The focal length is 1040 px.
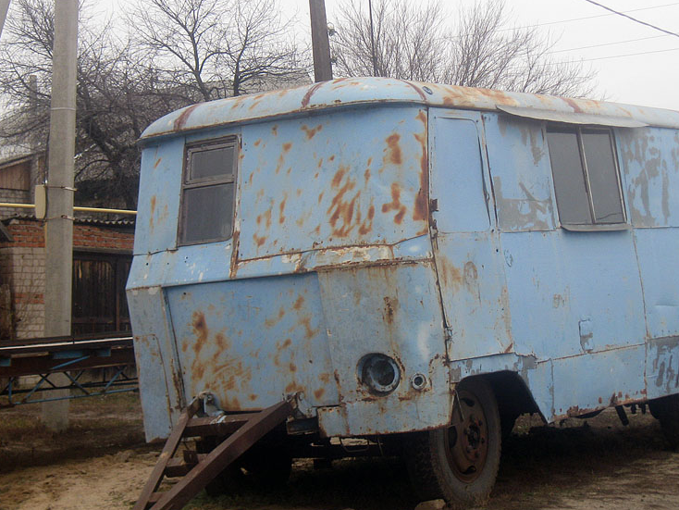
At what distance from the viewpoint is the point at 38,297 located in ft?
55.6

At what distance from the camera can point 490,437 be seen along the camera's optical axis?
24.0 feet

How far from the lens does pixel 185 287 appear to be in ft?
23.5

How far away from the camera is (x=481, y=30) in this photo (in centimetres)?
2878

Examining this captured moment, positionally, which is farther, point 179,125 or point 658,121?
point 658,121

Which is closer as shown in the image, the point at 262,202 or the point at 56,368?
the point at 262,202

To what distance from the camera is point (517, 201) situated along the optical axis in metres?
7.46

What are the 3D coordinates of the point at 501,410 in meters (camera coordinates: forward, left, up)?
(8.04, -1.25, -1.19)

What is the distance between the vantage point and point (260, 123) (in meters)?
7.13

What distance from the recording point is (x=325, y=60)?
564 inches

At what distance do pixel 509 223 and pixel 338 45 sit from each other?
22.2 meters

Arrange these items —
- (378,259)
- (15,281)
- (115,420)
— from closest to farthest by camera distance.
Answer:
1. (378,259)
2. (115,420)
3. (15,281)

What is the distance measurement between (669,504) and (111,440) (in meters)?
6.40

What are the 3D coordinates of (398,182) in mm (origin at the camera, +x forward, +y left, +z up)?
(6631, -374, 460)

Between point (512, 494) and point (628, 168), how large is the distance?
2981 mm

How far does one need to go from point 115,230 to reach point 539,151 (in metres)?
12.1

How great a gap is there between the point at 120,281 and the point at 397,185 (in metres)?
12.7

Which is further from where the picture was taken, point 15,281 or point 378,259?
point 15,281

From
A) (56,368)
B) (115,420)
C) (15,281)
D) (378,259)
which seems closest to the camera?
(378,259)

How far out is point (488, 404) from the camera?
7.31m

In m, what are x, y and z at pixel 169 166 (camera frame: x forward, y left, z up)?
(7.59, 1.23, 0.64)

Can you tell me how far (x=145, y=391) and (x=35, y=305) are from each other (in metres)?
10.0

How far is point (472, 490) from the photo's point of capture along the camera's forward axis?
706 cm
